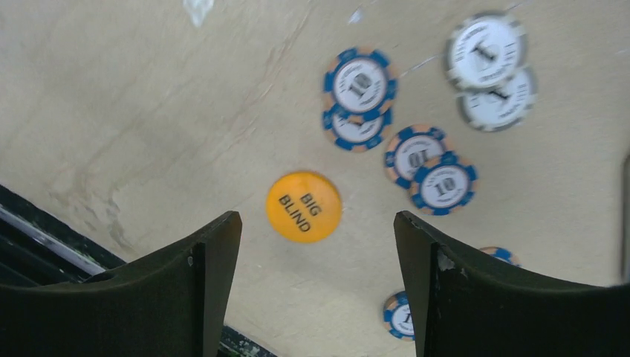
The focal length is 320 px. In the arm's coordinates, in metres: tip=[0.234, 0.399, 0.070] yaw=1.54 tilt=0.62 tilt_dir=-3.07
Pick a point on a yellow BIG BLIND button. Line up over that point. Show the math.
Yellow BIG BLIND button: at (302, 198)
Where the gripper would land: (324, 184)
Gap right in the image ≈ -0.014 m
Gap up in the image ≈ -0.009 m
Image right, in the arm's axes = (cos(yaw), sin(yaw)) = (cos(1.54), sin(1.54)) = (0.031, 1.000)
Image up, in the arm's axes = (-sin(yaw), cos(yaw)) = (-1.000, 0.031)
Move = gap right * image right + gap up * image up = -0.014 * (0.031, 1.000) + (-0.009) * (-1.000, 0.031) = (0.009, -0.014) m
New position = tip + move = (0.234, 0.399) + (0.009, -0.014) = (0.243, 0.385) m
Length of the move = sqrt(0.009^2 + (-0.014)^2) = 0.017 m
Lined up before moving (within 0.02 m)? 0.017 < 0.02, so yes
